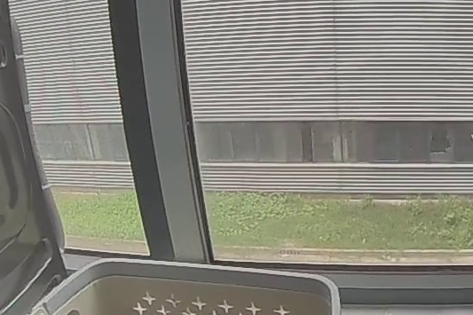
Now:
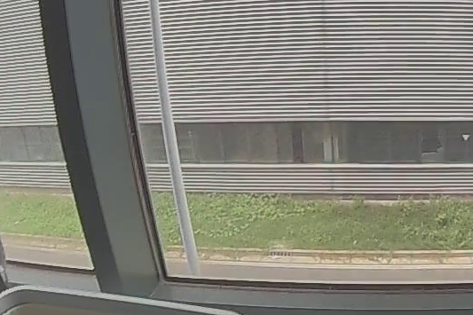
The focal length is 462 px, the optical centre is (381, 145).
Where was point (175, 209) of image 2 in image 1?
[225, 195]
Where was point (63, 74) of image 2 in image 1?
[128, 65]
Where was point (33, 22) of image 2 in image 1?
[90, 15]
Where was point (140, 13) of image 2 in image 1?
[199, 9]
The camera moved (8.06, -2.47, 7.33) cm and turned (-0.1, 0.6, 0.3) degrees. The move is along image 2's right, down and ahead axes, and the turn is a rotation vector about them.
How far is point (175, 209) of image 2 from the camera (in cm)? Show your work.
Same point in image 1: (225, 195)
Lens distortion: too large to triangulate
Depth by eye ≈ 96.0 cm
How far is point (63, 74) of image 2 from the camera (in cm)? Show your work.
Same point in image 1: (128, 65)
Lens distortion: too large to triangulate
Depth by eye ≈ 71.7 cm
